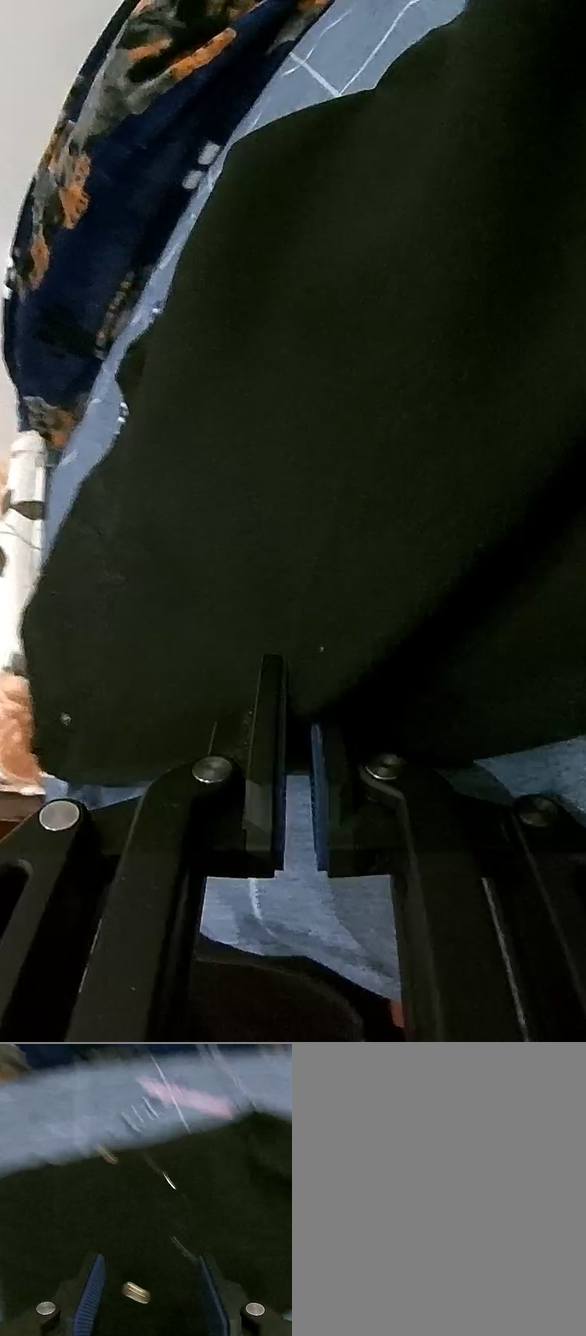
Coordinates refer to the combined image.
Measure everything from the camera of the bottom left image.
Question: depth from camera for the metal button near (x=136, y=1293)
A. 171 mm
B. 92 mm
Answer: A. 171 mm

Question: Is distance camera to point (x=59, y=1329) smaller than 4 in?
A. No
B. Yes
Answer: B. Yes

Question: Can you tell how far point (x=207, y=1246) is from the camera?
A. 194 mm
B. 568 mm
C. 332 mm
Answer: A. 194 mm

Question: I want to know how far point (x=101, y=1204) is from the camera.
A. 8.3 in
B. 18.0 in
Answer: A. 8.3 in

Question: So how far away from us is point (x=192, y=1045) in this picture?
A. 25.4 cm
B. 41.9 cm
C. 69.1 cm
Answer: B. 41.9 cm

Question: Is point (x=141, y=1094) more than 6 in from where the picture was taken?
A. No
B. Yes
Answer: B. Yes

